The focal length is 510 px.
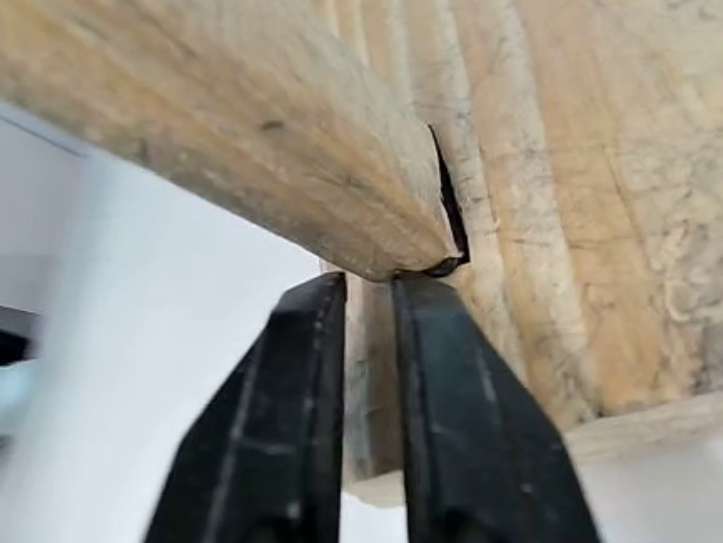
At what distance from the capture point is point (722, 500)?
0.080 meters

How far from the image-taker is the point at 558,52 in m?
0.114

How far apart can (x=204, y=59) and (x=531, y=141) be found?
7.2 cm

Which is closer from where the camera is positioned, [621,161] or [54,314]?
[621,161]

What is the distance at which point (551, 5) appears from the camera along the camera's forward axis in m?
0.122

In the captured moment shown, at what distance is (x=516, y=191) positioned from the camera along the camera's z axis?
0.103 metres

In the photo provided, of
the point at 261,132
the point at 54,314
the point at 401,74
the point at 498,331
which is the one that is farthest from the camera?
the point at 54,314

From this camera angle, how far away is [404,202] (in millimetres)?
83

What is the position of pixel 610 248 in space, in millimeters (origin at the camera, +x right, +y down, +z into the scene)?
(43, -4, 87)

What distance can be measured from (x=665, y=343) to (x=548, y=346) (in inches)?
0.66

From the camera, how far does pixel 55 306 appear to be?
0.293m

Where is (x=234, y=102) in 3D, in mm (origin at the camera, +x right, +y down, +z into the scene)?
(-15, -20, 61)

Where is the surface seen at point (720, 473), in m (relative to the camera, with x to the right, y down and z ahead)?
(0.056, 0.032, 0.079)

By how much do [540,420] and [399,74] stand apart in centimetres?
10.6

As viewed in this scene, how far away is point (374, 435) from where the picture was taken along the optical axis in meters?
0.089

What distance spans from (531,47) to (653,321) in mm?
73

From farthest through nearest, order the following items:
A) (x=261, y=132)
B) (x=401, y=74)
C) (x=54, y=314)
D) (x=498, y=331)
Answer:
(x=54, y=314)
(x=401, y=74)
(x=498, y=331)
(x=261, y=132)

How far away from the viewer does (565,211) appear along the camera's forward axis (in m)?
0.096

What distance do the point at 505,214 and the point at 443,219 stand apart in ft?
0.047

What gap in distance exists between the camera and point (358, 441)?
0.090m

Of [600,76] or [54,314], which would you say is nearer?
[600,76]
